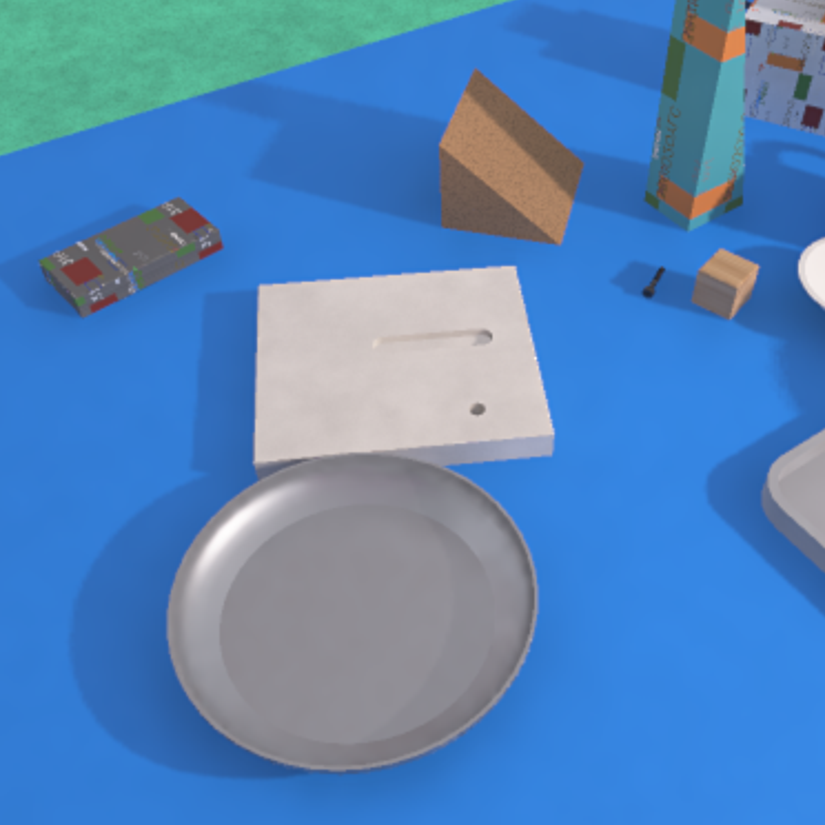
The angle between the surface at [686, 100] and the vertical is 0 deg.
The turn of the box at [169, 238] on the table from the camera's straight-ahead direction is 53 deg.
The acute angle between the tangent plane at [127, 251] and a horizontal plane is 0 deg.
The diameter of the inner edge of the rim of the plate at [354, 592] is 16.7 centimeters.
